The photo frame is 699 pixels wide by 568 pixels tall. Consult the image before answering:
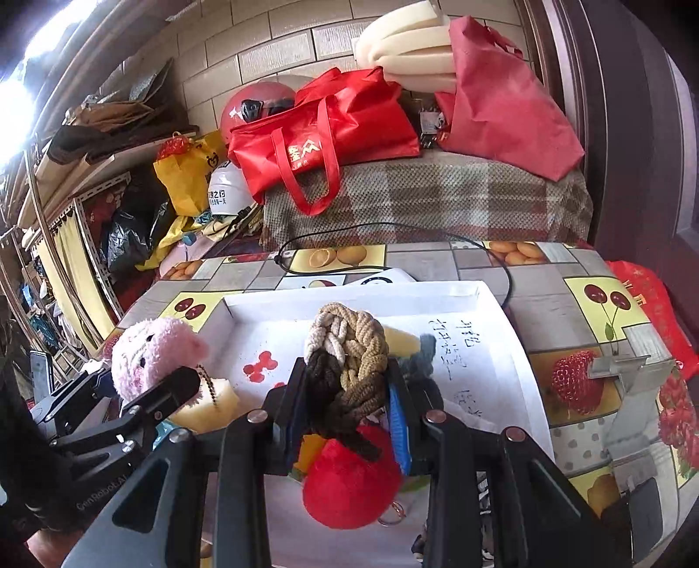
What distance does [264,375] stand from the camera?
248mm

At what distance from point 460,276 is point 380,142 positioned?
0.306m

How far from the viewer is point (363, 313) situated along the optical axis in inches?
4.79

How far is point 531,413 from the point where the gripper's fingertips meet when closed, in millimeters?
137

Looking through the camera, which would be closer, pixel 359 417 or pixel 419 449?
pixel 419 449

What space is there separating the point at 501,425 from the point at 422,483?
0.078 m

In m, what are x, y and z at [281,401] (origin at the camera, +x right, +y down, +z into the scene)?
(-0.023, 0.037, 0.089)

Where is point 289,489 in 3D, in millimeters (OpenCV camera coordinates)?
(-41, 141, 157)

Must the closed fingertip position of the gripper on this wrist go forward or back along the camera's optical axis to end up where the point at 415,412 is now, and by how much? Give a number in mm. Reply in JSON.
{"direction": "back", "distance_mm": 47}

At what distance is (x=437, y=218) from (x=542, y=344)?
341 millimetres

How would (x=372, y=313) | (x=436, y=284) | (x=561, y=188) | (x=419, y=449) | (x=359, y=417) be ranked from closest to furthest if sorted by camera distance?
(x=419, y=449)
(x=359, y=417)
(x=436, y=284)
(x=372, y=313)
(x=561, y=188)

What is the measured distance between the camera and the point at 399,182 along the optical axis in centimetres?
47.5

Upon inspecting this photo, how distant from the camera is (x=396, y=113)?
16.90 inches

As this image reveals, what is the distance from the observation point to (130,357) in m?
0.119

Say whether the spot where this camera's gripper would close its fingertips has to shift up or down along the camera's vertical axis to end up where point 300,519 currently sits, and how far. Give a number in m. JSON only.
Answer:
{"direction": "down", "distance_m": 0.118}

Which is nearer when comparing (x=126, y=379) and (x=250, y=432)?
(x=250, y=432)

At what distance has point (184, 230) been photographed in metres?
0.721

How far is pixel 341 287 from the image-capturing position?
0.912ft

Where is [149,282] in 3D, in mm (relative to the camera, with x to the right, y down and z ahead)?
(-820, -56, 906)

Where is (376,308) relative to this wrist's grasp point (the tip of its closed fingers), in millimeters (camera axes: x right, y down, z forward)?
(30, -24, 152)

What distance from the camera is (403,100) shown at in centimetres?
51.0

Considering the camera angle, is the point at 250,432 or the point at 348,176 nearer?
the point at 250,432

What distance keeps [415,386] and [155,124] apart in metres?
1.066

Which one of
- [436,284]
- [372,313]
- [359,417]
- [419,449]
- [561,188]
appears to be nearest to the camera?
[419,449]

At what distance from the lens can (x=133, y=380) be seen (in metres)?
0.114

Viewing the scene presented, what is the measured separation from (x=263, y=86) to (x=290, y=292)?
0.615 m
